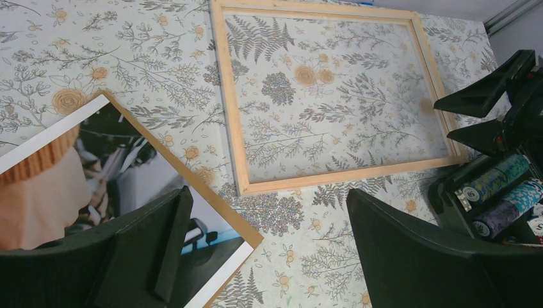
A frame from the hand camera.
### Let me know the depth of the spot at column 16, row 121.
approximately 34 cm

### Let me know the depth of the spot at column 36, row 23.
approximately 38 cm

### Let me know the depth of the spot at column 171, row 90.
approximately 41 cm

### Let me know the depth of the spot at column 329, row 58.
approximately 51 cm

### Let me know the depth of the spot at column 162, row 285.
approximately 11 cm

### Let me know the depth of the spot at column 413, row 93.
approximately 55 cm

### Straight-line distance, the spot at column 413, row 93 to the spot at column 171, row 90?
approximately 45 cm

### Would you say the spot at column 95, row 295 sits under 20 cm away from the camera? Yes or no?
yes

